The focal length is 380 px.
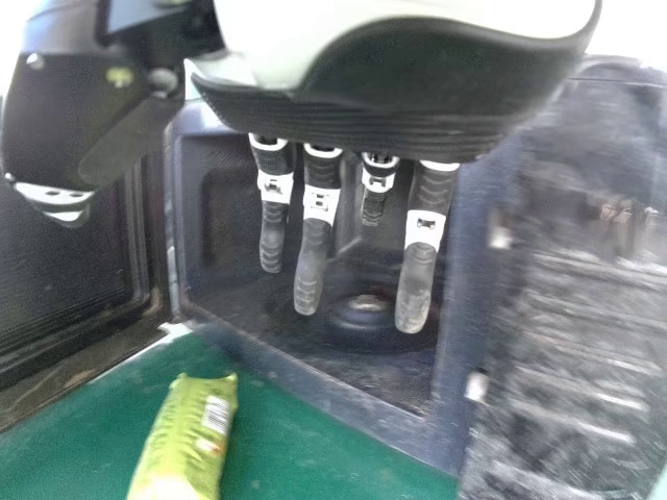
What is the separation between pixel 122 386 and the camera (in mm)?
300

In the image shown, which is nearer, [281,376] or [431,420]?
[431,420]

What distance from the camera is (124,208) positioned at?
0.359 meters

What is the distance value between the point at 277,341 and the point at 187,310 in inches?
5.73

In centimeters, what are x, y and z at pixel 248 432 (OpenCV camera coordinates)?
(-8.1, 16.9, 27.6)

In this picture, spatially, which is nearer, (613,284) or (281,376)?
(613,284)

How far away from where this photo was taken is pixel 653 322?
122mm

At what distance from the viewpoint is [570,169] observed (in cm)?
14.1

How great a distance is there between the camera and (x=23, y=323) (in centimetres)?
24.7

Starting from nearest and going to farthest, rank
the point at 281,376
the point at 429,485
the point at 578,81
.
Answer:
the point at 578,81
the point at 429,485
the point at 281,376

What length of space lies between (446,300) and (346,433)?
148 millimetres

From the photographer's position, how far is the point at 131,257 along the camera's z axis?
0.367 meters

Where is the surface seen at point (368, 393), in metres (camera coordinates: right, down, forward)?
(0.015, 0.125, 0.268)

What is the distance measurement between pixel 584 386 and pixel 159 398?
32.8 cm

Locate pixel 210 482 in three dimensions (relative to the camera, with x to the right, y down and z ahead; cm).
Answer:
(-8.1, 15.0, 18.1)

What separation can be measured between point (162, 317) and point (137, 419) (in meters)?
0.151

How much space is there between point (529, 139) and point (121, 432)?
345 millimetres

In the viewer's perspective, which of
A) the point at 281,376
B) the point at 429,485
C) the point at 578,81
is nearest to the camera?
the point at 578,81

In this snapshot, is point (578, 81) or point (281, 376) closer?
point (578, 81)

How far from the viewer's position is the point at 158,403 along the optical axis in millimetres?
289

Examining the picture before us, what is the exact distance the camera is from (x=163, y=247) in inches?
15.98

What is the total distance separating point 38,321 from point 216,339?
18.5 centimetres

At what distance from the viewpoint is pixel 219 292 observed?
43.2cm
